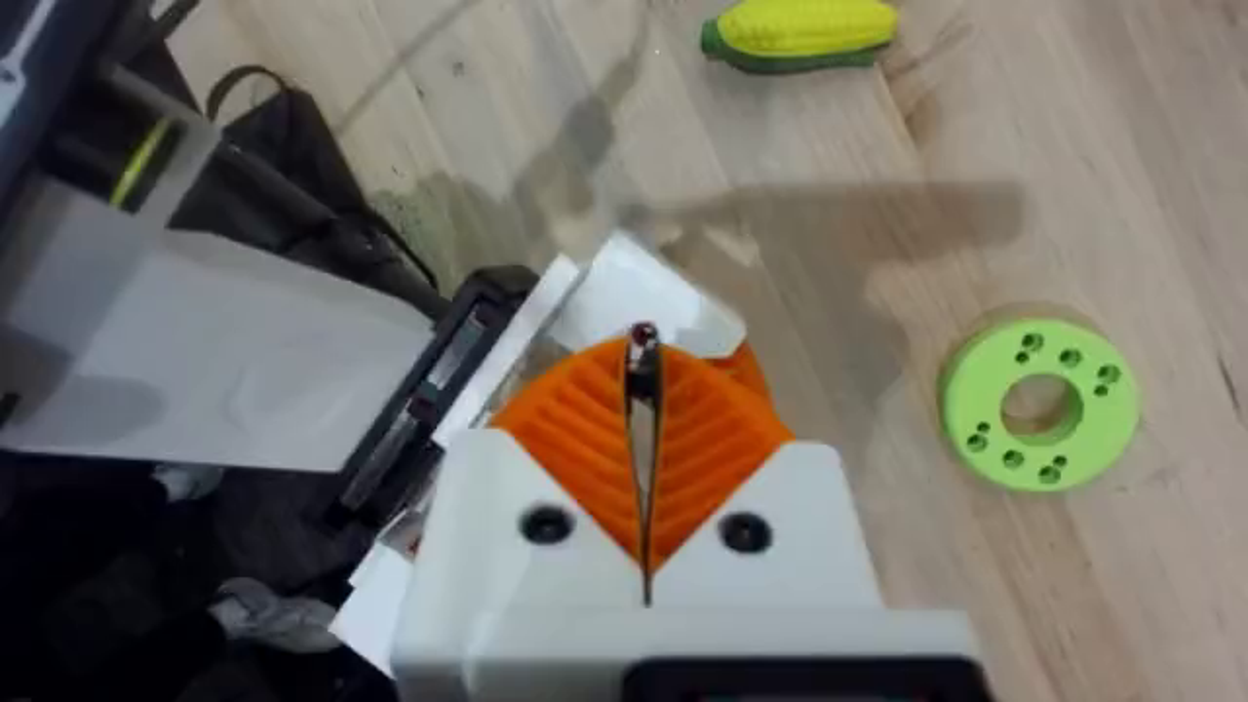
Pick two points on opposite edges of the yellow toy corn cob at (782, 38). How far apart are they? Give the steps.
Real size ≈ 9.2 cm
Edge pixels: (699, 38), (896, 38)
Size in pixels = 896 − 699 = 197 px
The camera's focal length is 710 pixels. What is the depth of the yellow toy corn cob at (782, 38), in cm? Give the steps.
Distance = focal length × real size ÷ size in pixels = 710 × 9.2 ÷ 197 = 33.2 cm
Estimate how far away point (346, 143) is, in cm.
41.2
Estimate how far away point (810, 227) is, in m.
0.379
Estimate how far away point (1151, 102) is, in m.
0.343
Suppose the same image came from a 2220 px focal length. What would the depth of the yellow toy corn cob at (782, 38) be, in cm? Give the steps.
Distance = focal length × real size ÷ size in pixels = 2220 × 9.2 ÷ 197 = 103.7 cm
